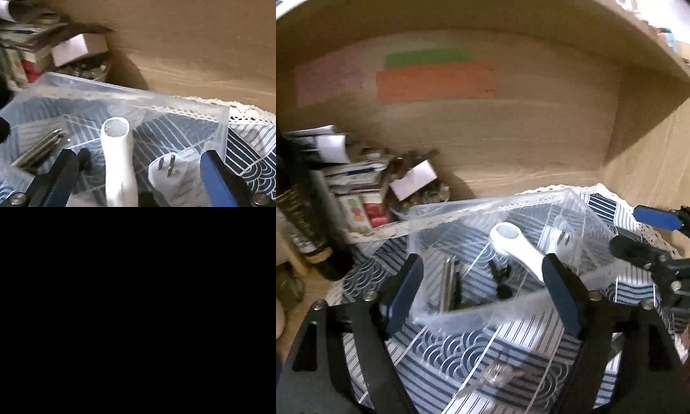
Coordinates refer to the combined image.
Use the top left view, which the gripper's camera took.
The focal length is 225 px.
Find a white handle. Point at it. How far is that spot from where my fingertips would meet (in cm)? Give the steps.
Where the fingertips would meet: pixel (140, 160), depth ≈ 12.9 cm
White handle: pixel (120, 170), depth ≈ 23.3 cm
Ahead = object depth − fingertip depth = 23.3 − 12.9 = 10.4 cm
Right of the fingertips ≈ -2.1 cm
Down from the fingertips ≈ 4.0 cm
Distance = √(ahead² + right² + down²) = √(10.4² + (-2.1)² + 4.0²) = 11.3 cm
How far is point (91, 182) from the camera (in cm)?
25.1
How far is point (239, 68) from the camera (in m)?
0.339
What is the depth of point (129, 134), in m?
0.266
